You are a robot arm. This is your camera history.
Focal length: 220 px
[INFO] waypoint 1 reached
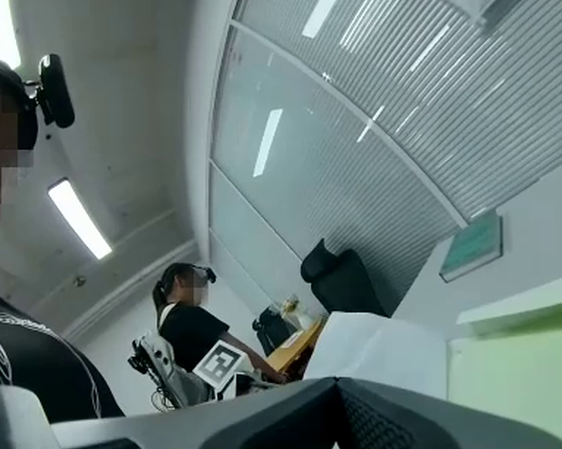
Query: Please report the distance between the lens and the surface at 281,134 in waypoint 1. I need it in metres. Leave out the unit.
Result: 1.32
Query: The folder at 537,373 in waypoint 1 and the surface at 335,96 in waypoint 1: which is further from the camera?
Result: surface at 335,96 in waypoint 1
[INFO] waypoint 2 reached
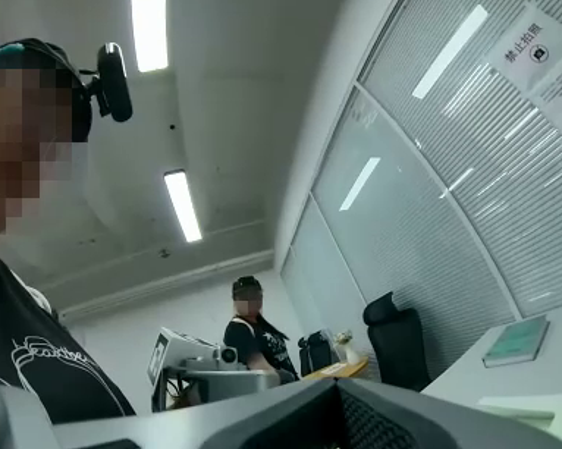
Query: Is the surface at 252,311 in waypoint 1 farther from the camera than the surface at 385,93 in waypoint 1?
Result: Yep
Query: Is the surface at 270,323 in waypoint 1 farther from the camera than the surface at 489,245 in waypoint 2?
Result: Yep
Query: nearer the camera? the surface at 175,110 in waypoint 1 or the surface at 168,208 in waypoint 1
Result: surface at 175,110 in waypoint 1
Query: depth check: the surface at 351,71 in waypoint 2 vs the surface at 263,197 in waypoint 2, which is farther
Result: surface at 263,197 in waypoint 2
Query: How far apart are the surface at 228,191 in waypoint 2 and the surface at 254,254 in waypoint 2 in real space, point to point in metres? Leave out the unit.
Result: 1.18
